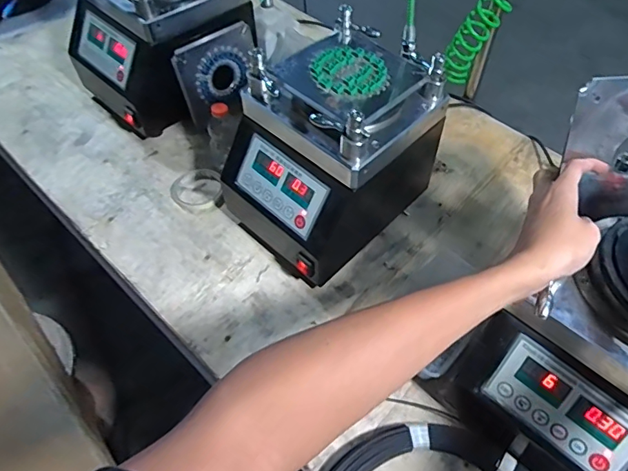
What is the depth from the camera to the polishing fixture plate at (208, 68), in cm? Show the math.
Opposite edges: (174, 73), (253, 40)
True size across the line of sight ≈ 16.6 cm
Size in the image = √((253 - 174)² + (73 - 40)²) = 86 px
Focal length ≈ 460 px
Depth = focal length · true size / size in the image = 460 · 16.6 / 86 = 88.8 cm
